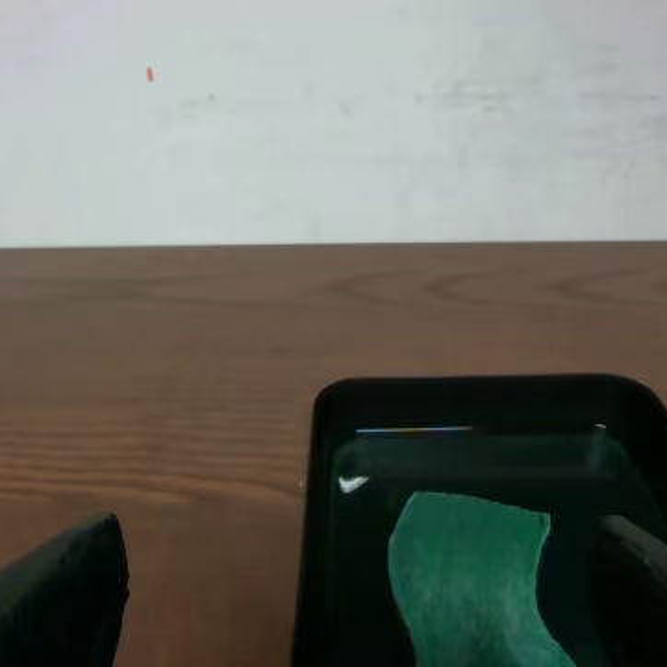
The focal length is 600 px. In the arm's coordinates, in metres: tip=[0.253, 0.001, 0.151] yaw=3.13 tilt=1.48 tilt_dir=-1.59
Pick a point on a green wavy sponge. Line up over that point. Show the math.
Green wavy sponge: at (475, 567)
Spot straight below the gripper: below the image
Gap right in the image ≈ 0.048 m
Gap up in the image ≈ 0.098 m
Image right, in the arm's axes = (cos(yaw), sin(yaw)) = (cos(3.13), sin(3.13)) = (-1.000, 0.012)
Image up, in the arm's axes = (-sin(yaw), cos(yaw)) = (-0.012, -1.000)
Move = gap right × image right + gap up × image up = 0.048 × (-1.000, 0.012) + 0.098 × (-0.012, -1.000) = (-0.049, -0.097) m
New position = tip + move = (0.253, 0.001) + (-0.049, -0.097) = (0.204, -0.096) m
Length of the move = √((-0.049)² + (-0.097)²) = 0.109 m
Already lined up (within 0.02 m)? 0.109 ≥ 0.02, so no
